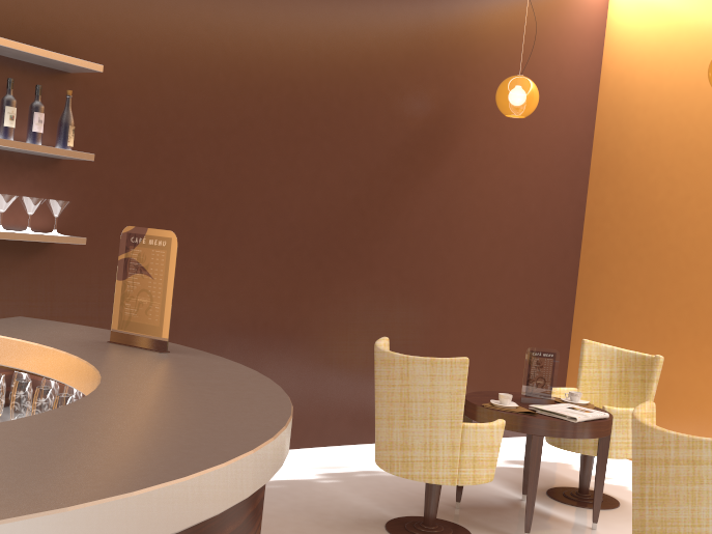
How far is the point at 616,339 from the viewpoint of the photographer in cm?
710

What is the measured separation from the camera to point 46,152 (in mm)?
4417

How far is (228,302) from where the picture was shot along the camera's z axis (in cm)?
571

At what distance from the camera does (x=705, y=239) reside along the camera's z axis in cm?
644

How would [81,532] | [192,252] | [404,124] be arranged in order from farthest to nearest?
[404,124]
[192,252]
[81,532]

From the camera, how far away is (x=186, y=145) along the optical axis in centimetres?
538

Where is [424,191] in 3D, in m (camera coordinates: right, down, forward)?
(0.50, -0.55, 6.64)

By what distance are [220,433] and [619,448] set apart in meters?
4.22

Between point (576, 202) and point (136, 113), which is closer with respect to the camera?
point (136, 113)

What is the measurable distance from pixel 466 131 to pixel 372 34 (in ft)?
3.51

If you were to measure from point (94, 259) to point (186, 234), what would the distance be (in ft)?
2.03

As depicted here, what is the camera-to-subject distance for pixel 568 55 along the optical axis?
23.9 ft

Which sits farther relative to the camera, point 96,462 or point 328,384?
point 328,384

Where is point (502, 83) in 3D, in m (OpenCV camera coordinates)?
(1.00, -1.26, 6.28)

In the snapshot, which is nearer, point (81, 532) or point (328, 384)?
point (81, 532)

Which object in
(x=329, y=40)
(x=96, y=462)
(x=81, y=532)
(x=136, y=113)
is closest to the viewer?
(x=81, y=532)

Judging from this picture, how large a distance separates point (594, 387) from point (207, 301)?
2719 mm

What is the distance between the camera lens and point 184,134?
17.6 ft

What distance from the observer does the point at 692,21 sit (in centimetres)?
668

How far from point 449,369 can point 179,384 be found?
2232 millimetres

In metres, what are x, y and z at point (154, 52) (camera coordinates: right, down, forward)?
(-1.12, -1.20, 5.17)

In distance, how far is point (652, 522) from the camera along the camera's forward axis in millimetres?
3355

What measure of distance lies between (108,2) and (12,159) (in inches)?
39.7
